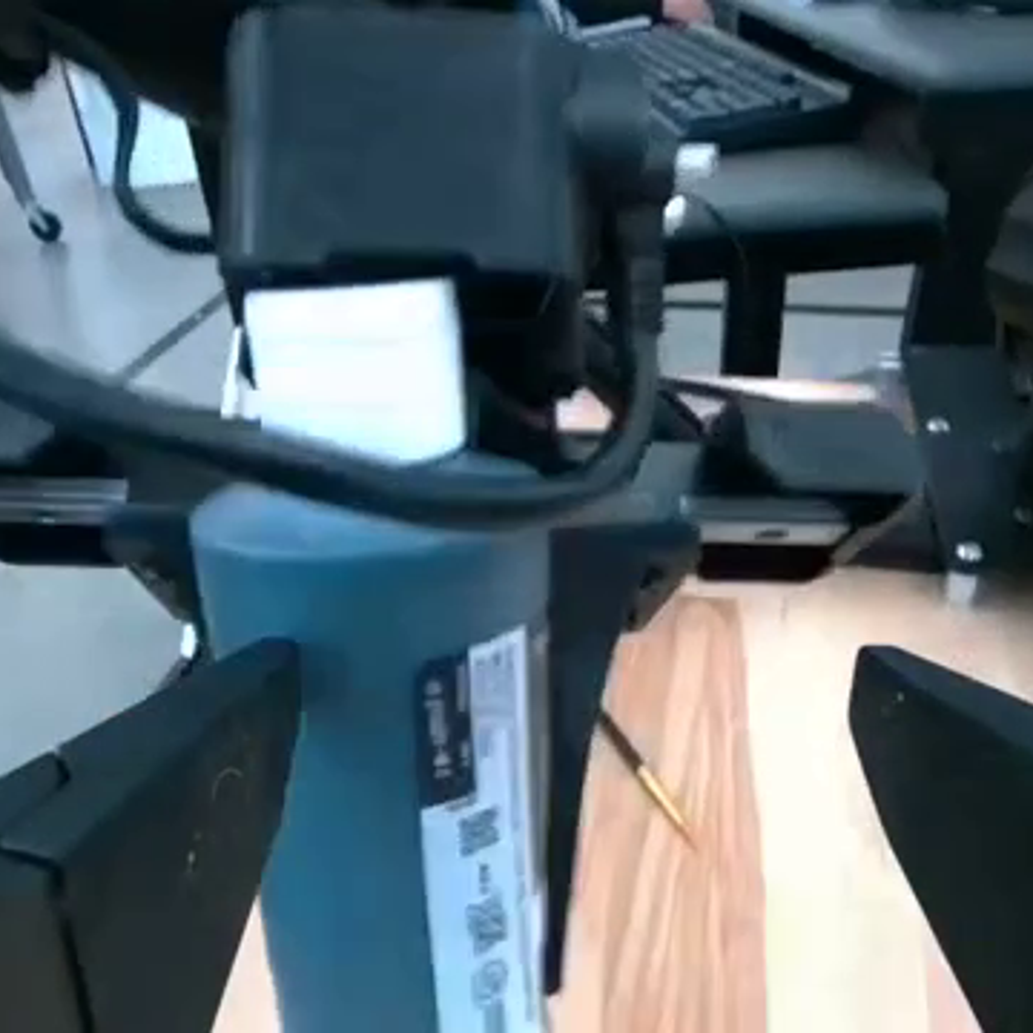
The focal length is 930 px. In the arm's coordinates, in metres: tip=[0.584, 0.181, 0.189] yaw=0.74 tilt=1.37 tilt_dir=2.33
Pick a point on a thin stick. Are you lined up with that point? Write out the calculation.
Thin stick: at (649, 776)
Where the gripper would land if lowered straight down: below the picture
Offset right in the picture: about 0.030 m
Offset up in the picture: about 0.156 m
Picture right, in the arm's axes = (cos(yaw), sin(yaw)) = (cos(0.74), sin(0.74)) = (0.738, 0.674)
Picture up, in the arm's axes = (-sin(yaw), cos(yaw)) = (-0.674, 0.738)
Move = offset right * picture right + offset up * picture up = 0.030 * (0.738, 0.674) + 0.156 * (-0.674, 0.738) = (-0.083, 0.135) m
Goal = tip + move = (0.584, 0.181) + (-0.083, 0.135) = (0.501, 0.316) m
Length of the move = sqrt((-0.083)^2 + 0.135^2) = 0.158 m
Lined up (within 0.02 m)? 0.158 >= 0.02, so no
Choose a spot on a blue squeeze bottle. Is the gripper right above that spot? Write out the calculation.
Blue squeeze bottle: at (420, 776)
Where the gripper would land if lowered straight down: below the picture
Offset right in the picture: about -0.021 m
Offset up in the picture: about 0.003 m
Picture right, in the arm's axes = (cos(yaw), sin(yaw)) = (cos(0.74), sin(0.74)) = (0.738, 0.674)
Picture up, in the arm's axes = (-sin(yaw), cos(yaw)) = (-0.674, 0.738)
Move = offset right * picture right + offset up * picture up = -0.021 * (0.738, 0.674) + 0.003 * (-0.674, 0.738) = (-0.018, -0.012) m
Goal = tip + move = (0.584, 0.181) + (-0.018, -0.012) = (0.566, 0.169) m
Length of the move = sqrt((-0.018)^2 + (-0.012)^2) = 0.022 m
Lined up (within 0.02 m)? 0.022 >= 0.02, so no
